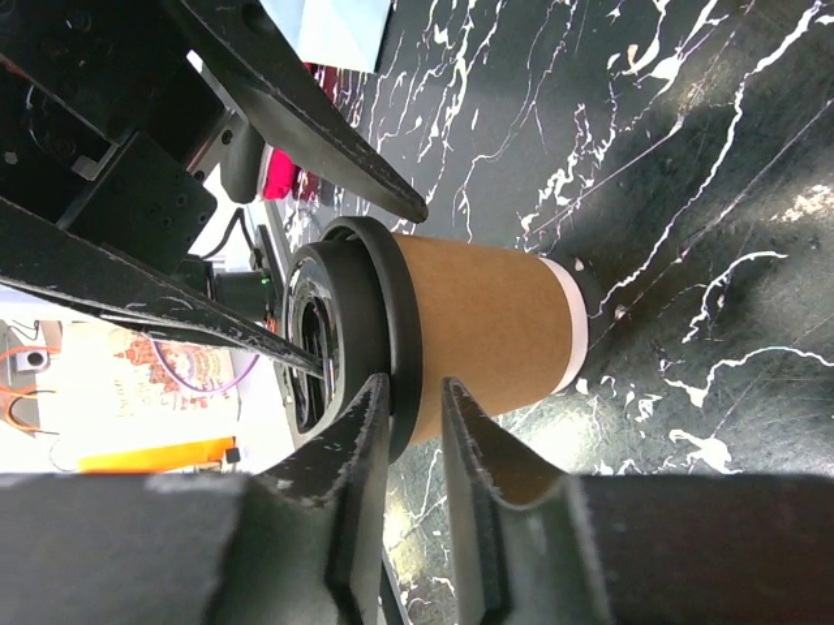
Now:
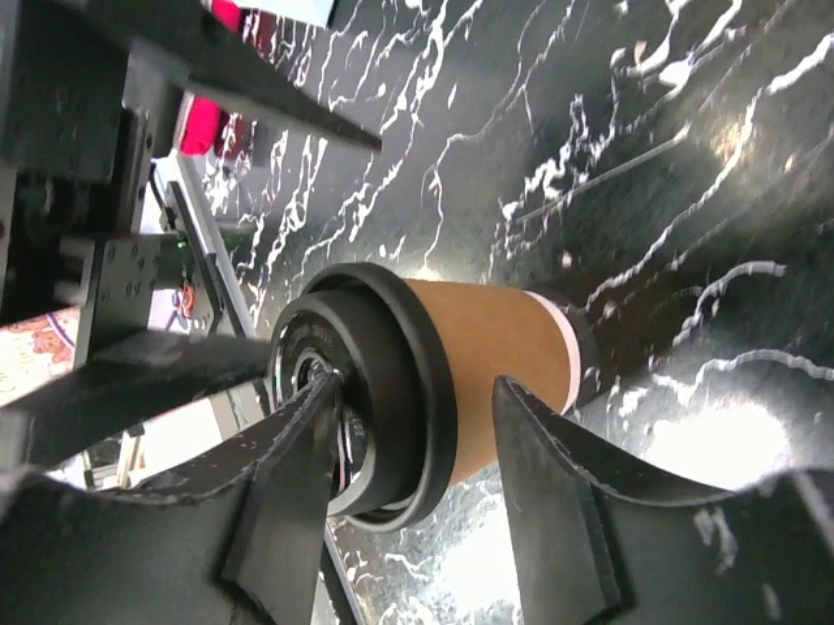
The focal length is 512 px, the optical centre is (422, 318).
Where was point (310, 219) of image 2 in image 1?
hidden
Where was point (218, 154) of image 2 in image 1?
[295, 196]
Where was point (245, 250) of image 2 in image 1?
hidden
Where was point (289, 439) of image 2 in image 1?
on the gripper
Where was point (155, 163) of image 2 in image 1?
[243, 208]
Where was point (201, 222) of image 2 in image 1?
[282, 259]
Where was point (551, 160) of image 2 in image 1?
[561, 169]
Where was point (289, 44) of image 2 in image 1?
[347, 92]
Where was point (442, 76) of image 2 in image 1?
[466, 102]
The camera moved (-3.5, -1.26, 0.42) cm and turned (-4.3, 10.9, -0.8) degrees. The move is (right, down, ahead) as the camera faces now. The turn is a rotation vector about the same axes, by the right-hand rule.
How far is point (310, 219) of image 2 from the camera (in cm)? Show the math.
Match in image 1: hidden, so can't triangulate
Estimated depth ≈ 36.5 cm
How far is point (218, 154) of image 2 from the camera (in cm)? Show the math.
Match in image 1: (295, 196)
Lens distortion: small
Corrected for the turn = (295, 196) rotated by (4.3, -10.9, 0.8) degrees = (183, 142)
Shift in x = 183 − 218 = -35 px
Pixels from centre = 183 − 422 = -239 px
Depth = (focal length × move right − pixels from centre × move ahead) / shift = (512 × (-3.5) − (-239) × 0.42) / (-35) = (-1792 − (-100.38)) / (-35) = -1691.62 / (-35) = 48.3 cm
